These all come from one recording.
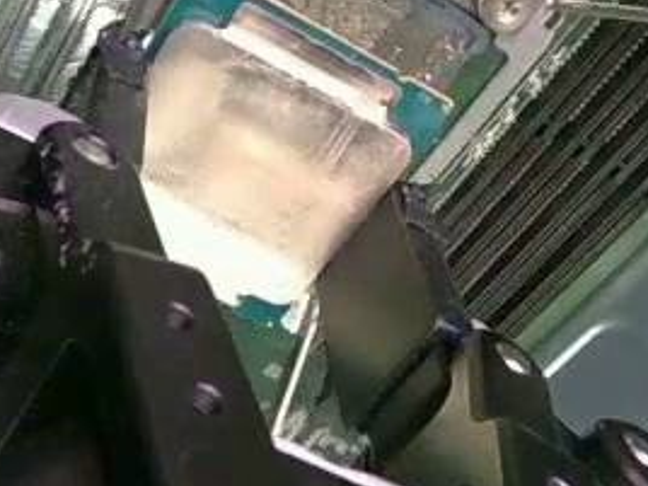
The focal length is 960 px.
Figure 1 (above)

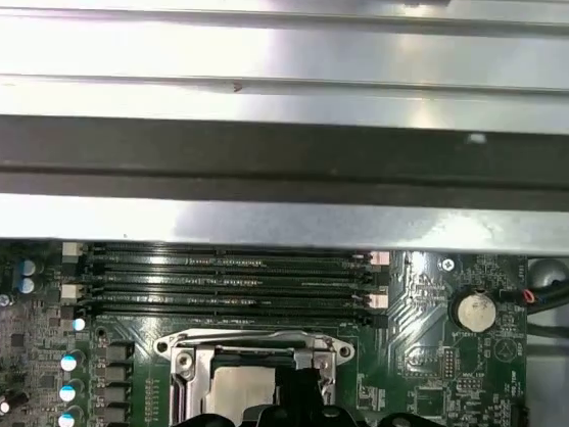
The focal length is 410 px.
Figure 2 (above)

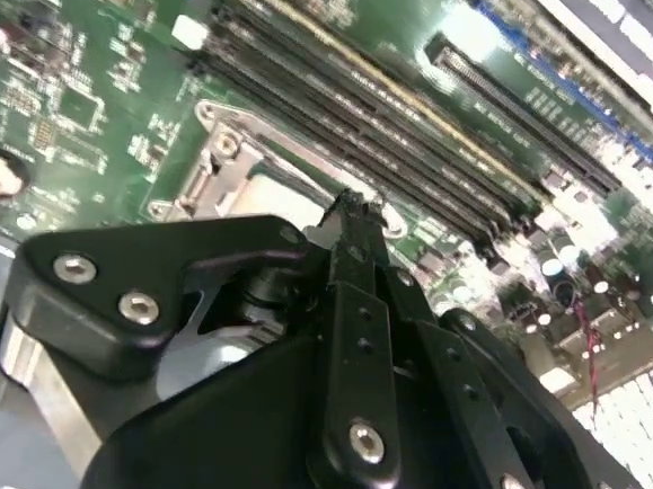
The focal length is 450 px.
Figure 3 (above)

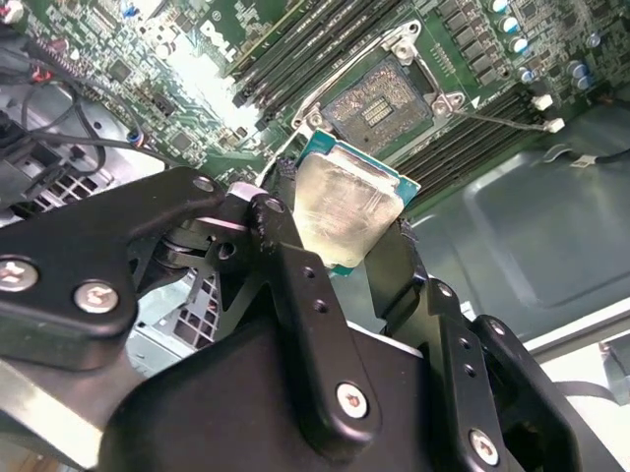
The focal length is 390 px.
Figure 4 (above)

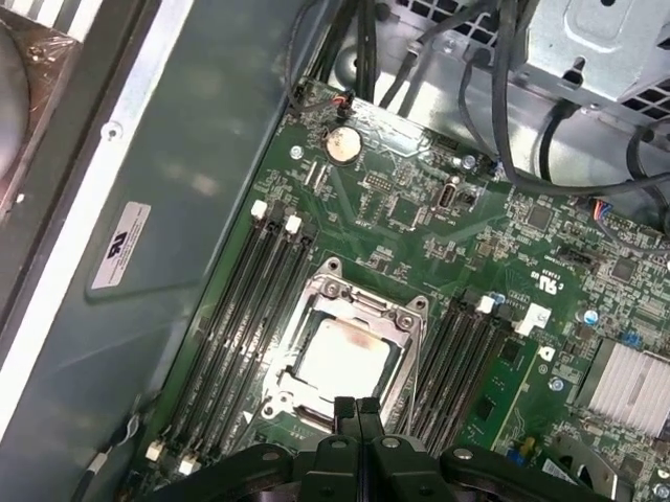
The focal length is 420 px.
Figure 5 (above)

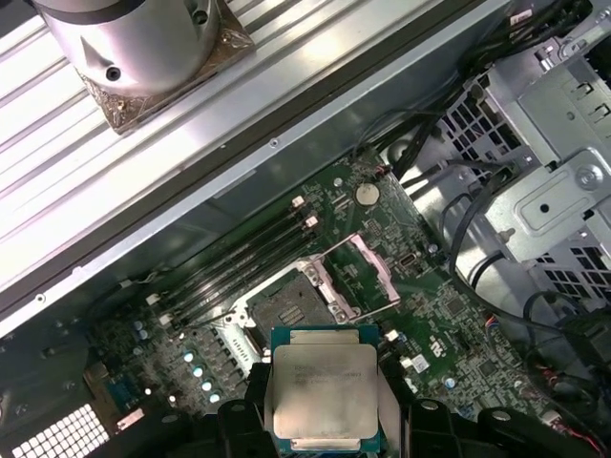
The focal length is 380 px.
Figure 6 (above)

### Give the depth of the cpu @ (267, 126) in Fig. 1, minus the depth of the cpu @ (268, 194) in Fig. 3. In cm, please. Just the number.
-4.3

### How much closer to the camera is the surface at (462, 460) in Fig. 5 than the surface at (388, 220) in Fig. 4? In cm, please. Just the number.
4.3

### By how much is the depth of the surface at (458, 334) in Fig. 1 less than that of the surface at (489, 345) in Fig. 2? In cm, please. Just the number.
8.3

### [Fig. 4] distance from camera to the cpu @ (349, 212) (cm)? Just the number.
14.6

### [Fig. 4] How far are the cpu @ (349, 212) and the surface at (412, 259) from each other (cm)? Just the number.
2.9

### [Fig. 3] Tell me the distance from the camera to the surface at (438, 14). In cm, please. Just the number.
14.9

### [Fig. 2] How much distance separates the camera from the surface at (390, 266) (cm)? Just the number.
21.0

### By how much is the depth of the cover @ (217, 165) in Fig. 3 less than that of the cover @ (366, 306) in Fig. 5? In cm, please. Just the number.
5.2

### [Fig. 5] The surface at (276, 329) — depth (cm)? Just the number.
24.2

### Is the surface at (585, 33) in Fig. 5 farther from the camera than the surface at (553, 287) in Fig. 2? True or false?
False.

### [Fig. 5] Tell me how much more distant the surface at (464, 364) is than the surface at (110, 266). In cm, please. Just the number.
10.5

